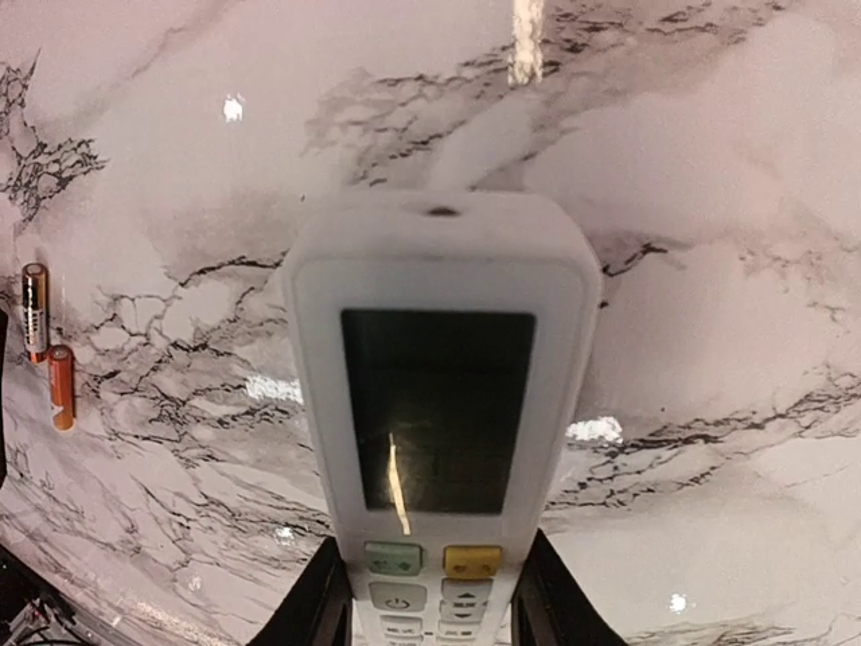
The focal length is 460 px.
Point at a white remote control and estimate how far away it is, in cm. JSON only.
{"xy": [444, 308], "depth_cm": 5.3}
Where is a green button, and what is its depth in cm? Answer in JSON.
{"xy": [393, 559], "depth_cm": 7.9}
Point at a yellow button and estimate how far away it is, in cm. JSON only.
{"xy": [467, 561], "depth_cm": 7.9}
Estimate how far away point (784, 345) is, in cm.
8.5
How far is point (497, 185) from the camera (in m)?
0.090
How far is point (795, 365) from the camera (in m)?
0.086
